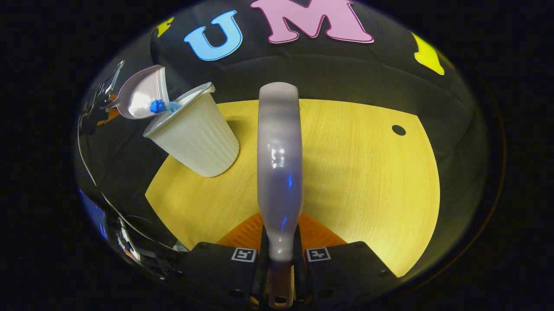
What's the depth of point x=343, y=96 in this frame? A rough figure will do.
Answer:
0.35m
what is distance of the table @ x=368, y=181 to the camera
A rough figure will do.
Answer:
0.22m
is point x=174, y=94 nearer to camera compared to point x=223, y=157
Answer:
No
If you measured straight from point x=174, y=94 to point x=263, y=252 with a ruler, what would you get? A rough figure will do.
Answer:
0.74m
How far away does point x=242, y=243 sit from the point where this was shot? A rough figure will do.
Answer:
0.08m
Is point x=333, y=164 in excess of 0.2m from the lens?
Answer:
Yes
